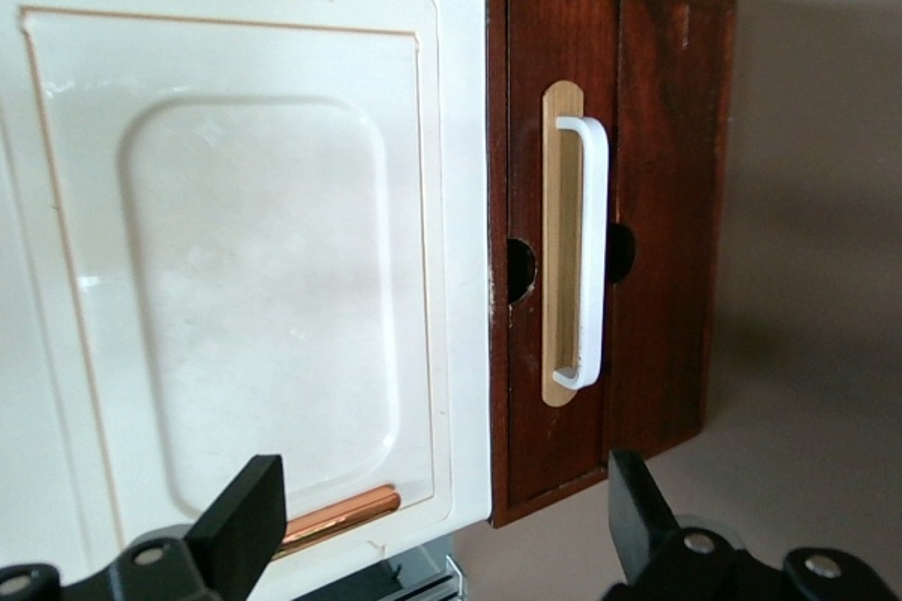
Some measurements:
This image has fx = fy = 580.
wrist view, how much up or down to line the jaws with the handle located at column 584, row 256?
up by 0.7 inches
Is the gripper currently to the right of the handle located at column 584, row 256, so that it must move left?
no
Along the approach direction, how far must the gripper still advance to reach the handle located at column 584, row 256?
7.1 inches
